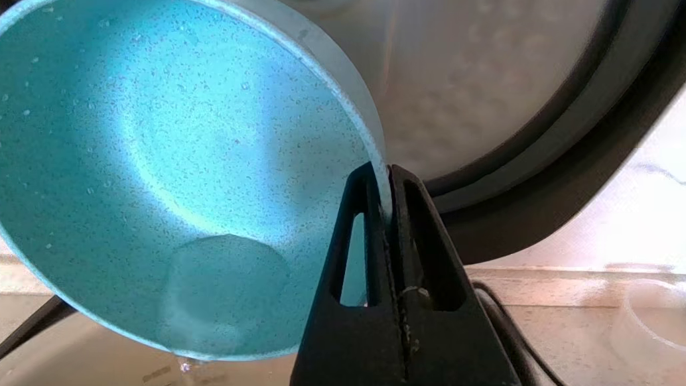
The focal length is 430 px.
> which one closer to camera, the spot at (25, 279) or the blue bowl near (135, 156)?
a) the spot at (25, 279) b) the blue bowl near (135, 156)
b) the blue bowl near (135, 156)
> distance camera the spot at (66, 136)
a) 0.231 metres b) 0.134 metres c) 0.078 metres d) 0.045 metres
b) 0.134 metres
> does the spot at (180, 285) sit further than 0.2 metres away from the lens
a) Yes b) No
b) No
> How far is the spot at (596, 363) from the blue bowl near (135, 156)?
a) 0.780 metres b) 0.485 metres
b) 0.485 metres
